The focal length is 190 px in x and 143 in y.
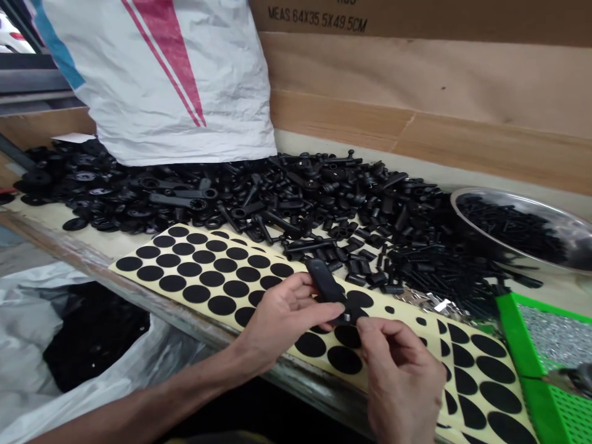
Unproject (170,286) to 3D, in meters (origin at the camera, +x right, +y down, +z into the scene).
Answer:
(-0.181, 0.124, 0.269)

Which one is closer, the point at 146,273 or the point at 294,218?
the point at 146,273

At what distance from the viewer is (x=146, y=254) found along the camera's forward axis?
303mm

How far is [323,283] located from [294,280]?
0.033 metres

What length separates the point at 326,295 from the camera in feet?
0.717

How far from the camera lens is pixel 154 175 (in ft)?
1.298

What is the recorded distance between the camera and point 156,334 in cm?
31.2

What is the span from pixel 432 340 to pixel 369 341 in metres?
0.146

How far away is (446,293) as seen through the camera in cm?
31.6

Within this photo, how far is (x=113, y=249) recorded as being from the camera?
1.061ft

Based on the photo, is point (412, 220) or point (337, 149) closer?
point (412, 220)

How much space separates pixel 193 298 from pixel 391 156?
595 millimetres

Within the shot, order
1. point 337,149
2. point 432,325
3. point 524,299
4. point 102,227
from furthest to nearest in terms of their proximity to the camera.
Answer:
point 337,149 > point 102,227 > point 524,299 > point 432,325

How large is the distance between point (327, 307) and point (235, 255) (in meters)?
0.187

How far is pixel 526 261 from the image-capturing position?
14.39 inches

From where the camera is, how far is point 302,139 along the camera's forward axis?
0.572 meters

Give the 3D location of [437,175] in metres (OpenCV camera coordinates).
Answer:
(0.361, -0.158, 0.510)

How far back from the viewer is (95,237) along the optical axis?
33.5cm

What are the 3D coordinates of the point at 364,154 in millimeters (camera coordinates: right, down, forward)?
(186, -246, 536)

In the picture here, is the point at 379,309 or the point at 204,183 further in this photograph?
the point at 204,183

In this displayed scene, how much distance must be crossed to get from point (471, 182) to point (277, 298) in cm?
58.9

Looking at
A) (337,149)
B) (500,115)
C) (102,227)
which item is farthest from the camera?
(337,149)

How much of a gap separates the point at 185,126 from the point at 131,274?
35.0 cm
